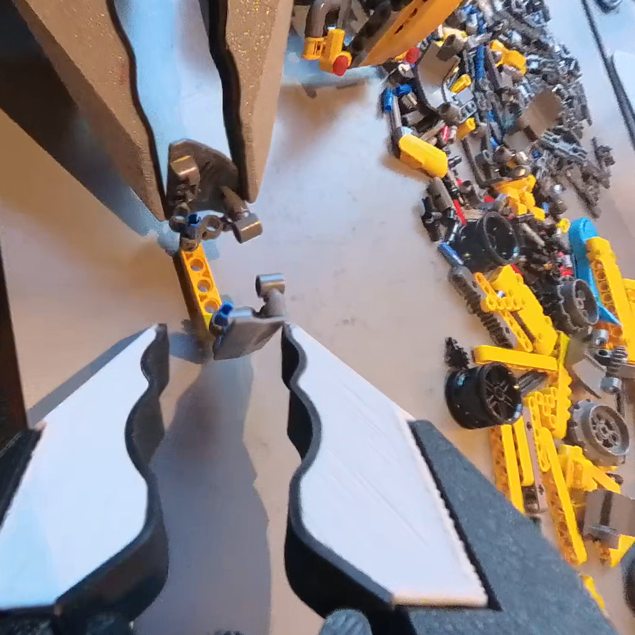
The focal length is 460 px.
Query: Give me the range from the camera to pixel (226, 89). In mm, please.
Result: about 140 millimetres
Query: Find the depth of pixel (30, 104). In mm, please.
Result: about 147 millimetres
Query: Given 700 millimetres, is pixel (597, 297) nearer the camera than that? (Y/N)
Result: Y
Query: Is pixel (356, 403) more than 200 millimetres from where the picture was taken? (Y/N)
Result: N
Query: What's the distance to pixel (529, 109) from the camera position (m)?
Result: about 0.362 metres
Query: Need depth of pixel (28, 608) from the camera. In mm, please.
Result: about 50 millimetres
